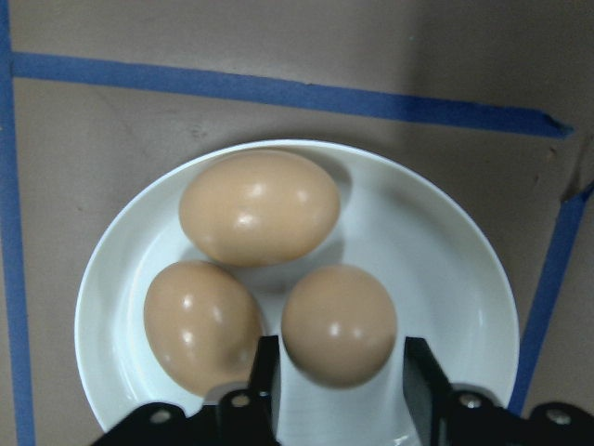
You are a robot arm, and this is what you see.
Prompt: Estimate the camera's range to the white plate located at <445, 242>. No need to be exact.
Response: The white plate located at <445, 242> sits about 0.17 metres away.

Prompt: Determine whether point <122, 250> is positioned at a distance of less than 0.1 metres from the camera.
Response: nope

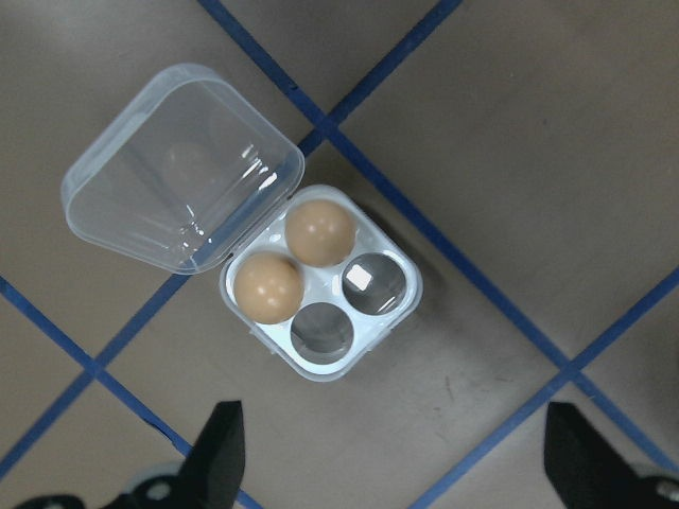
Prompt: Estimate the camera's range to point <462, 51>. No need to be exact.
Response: Point <462, 51> sits about 0.31 metres away.

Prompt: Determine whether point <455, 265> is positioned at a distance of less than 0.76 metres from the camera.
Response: yep

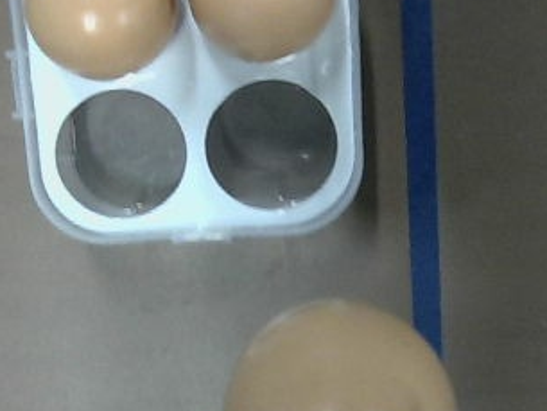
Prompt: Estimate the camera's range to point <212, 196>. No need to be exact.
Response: Point <212, 196> sits about 0.25 metres away.

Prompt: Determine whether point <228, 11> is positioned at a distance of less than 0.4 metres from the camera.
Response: yep

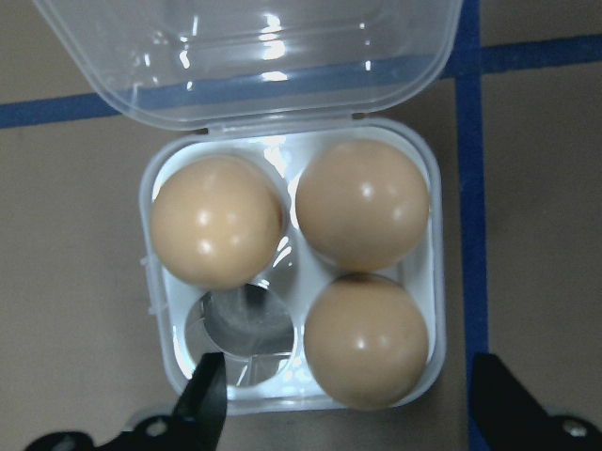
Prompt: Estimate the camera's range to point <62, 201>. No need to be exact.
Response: Point <62, 201> sits about 0.19 metres away.

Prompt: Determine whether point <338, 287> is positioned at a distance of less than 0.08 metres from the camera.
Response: nope

